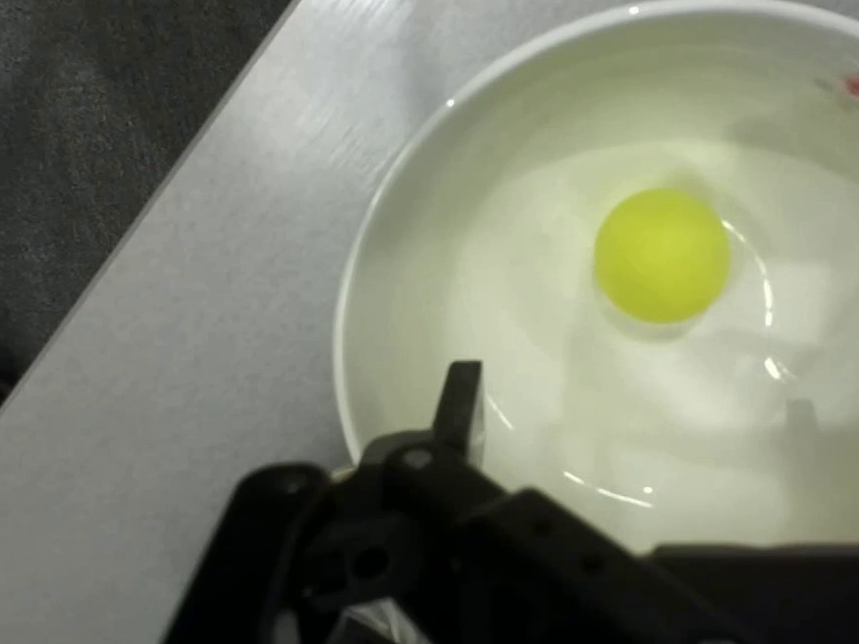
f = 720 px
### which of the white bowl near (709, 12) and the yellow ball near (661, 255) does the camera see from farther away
the yellow ball

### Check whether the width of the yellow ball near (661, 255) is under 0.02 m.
no

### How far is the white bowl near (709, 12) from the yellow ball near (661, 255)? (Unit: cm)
6.9 cm

